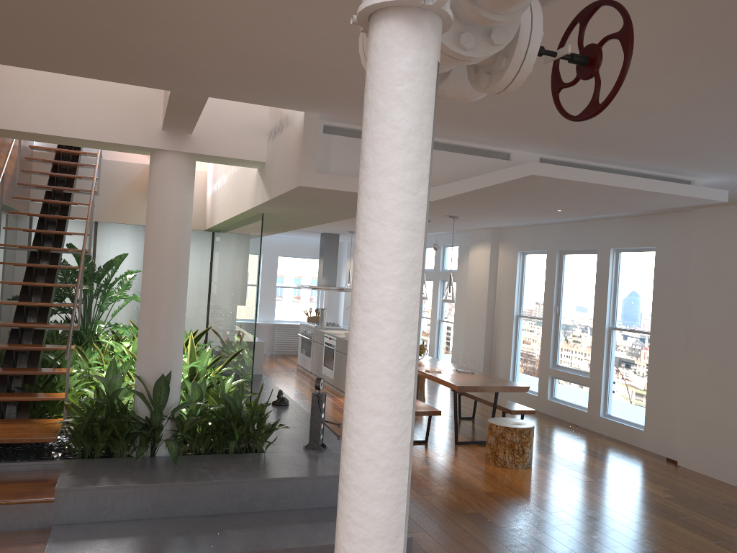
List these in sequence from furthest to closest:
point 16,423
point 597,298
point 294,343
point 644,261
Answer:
point 294,343, point 597,298, point 644,261, point 16,423

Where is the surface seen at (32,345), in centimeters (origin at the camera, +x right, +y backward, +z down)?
(-275, -521, 57)

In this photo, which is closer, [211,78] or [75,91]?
[211,78]

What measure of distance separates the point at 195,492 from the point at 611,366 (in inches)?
226

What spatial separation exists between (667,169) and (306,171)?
110 inches

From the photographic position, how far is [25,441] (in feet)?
14.0

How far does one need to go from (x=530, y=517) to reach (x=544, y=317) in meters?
4.72

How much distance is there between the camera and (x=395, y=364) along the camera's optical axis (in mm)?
871

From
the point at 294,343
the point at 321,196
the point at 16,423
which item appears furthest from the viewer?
the point at 294,343

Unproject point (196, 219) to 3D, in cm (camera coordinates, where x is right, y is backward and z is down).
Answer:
(-238, -882, -78)

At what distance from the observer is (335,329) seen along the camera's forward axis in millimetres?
11188

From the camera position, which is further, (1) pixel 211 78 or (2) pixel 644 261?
(2) pixel 644 261

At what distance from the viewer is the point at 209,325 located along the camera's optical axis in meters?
8.78

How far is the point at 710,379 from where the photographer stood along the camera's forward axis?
6431mm

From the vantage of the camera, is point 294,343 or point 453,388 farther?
point 294,343

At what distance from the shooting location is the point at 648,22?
7.38 ft

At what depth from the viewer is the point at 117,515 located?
12.9ft

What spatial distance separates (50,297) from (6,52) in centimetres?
323

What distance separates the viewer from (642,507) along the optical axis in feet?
17.4

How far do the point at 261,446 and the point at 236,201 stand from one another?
2427 millimetres

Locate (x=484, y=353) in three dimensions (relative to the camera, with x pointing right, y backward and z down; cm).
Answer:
(192, -1053, 126)

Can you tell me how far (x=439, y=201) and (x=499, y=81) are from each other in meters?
4.84

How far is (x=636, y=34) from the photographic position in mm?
2362
